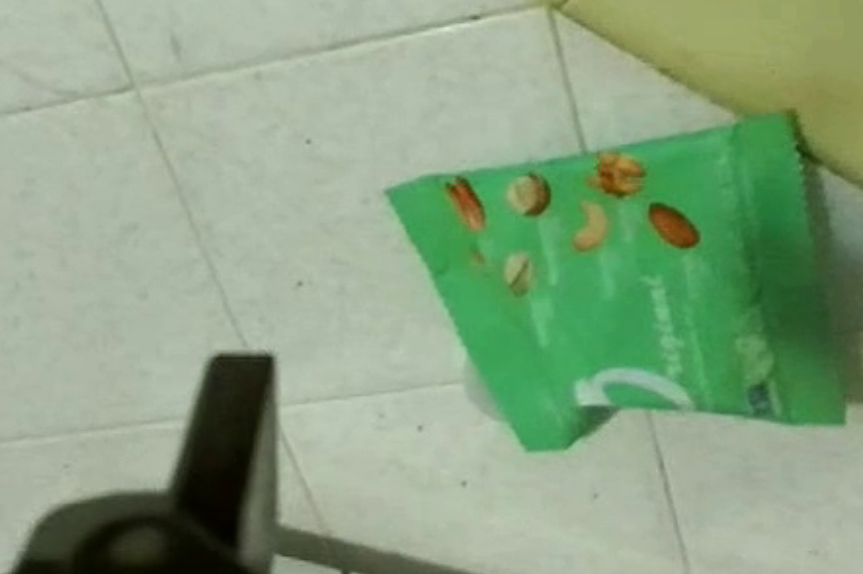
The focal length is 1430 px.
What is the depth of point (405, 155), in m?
0.371
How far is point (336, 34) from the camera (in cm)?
35.4
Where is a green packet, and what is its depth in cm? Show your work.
Position in the image: (621, 260)
Endpoints: (457, 330), (818, 266)
Size in the image = sqrt((818 - 457)**2 + (330 - 266)**2) = 367 px
True size ~ 9.6 cm
Depth = focal length * true size / size in the image = 1430 * 9.6 / 367 = 37.4 cm
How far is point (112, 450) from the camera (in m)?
0.451
